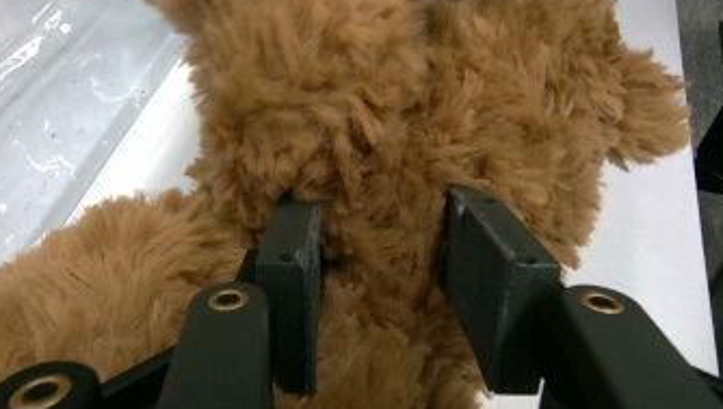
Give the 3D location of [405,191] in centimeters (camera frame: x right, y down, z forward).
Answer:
(1.0, -0.3, 10.4)

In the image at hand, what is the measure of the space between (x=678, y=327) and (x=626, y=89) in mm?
118

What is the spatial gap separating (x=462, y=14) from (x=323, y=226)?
0.06 metres

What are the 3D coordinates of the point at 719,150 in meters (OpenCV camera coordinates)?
(0.334, -0.051, 0.446)

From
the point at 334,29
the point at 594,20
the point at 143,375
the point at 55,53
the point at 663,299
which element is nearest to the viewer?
the point at 143,375

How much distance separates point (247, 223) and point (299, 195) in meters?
0.01

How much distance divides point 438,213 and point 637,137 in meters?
0.08

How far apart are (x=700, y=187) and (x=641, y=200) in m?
0.29

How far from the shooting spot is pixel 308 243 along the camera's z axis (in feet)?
0.27

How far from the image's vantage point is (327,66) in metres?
0.10

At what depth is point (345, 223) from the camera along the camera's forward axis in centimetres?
10.1

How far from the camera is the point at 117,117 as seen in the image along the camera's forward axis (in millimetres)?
248

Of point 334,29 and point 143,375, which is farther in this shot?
point 334,29

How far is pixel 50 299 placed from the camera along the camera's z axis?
8.0 cm

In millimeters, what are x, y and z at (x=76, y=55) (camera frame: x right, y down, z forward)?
(-170, -89, 271)

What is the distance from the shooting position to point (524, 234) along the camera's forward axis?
0.08 metres

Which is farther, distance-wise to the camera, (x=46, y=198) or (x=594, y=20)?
(x=46, y=198)

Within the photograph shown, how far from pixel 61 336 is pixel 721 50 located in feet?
5.09

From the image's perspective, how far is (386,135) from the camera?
10.0 centimetres

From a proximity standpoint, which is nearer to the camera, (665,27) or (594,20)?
(594,20)

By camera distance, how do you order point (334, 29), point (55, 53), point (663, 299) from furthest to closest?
point (55, 53), point (663, 299), point (334, 29)

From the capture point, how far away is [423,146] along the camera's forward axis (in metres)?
0.11

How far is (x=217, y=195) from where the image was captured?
9.8 cm
